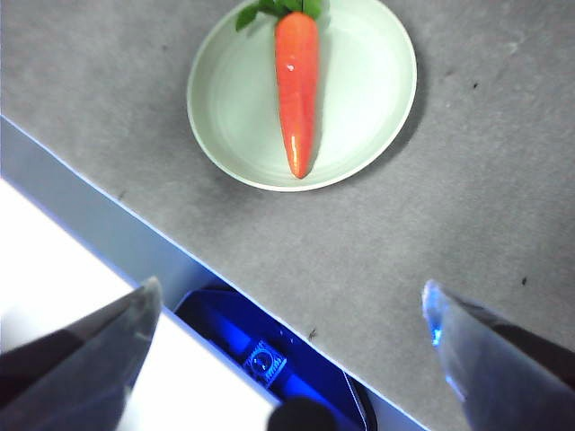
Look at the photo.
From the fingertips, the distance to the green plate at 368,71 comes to 28.3 cm.
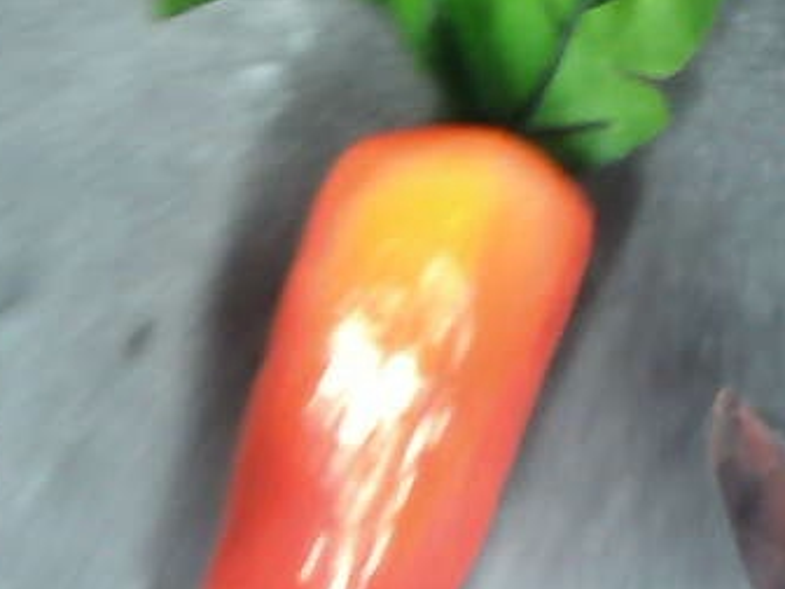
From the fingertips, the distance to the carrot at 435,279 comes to 2.1 cm.
